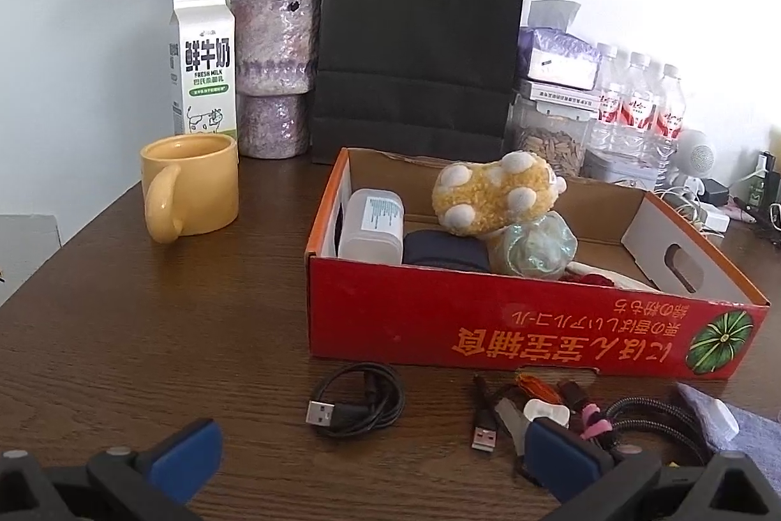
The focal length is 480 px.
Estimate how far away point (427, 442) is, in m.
0.243
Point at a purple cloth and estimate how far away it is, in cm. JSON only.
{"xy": [772, 450], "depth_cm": 23.0}
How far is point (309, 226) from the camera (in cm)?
45.4
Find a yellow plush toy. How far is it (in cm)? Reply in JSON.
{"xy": [478, 199], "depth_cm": 35.7}
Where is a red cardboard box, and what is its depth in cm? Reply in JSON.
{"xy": [694, 329], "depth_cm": 26.8}
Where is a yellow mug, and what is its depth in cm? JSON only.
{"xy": [191, 173], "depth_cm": 38.6}
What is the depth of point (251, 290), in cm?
35.3
